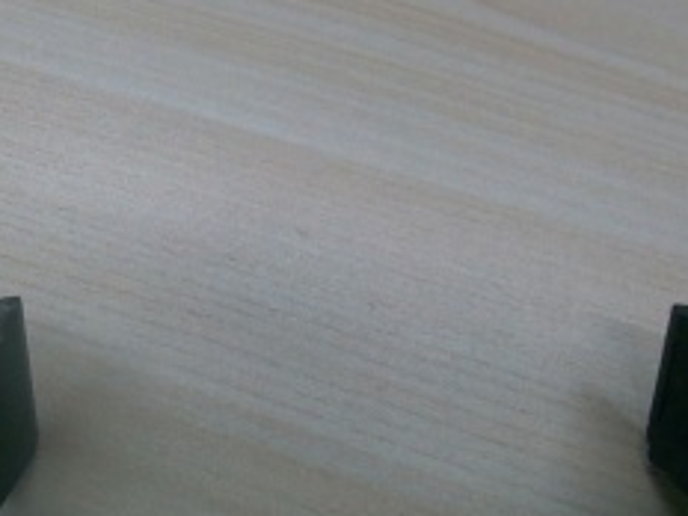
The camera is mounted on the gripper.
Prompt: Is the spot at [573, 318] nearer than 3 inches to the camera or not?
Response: No

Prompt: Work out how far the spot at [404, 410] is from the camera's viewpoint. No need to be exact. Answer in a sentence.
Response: The spot at [404, 410] appears at a camera distance of 4 inches.

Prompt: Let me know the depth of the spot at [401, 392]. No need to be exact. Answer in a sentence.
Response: Looking through the camera, the spot at [401, 392] is about 4 inches away.

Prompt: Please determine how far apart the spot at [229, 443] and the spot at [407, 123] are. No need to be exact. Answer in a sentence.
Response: The vector from the spot at [229, 443] to the spot at [407, 123] has a length of 3 inches.

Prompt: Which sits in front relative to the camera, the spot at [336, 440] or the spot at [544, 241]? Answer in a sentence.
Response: The nearer to the camera, of the spot at [336, 440] and the spot at [544, 241], is the spot at [336, 440].

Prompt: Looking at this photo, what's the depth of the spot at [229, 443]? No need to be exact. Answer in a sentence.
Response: The image puts the spot at [229, 443] at a depth of 4 inches.

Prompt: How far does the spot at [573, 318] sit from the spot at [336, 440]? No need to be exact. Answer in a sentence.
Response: The spot at [336, 440] and the spot at [573, 318] are 2 inches apart.

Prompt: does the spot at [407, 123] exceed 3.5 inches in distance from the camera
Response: Yes

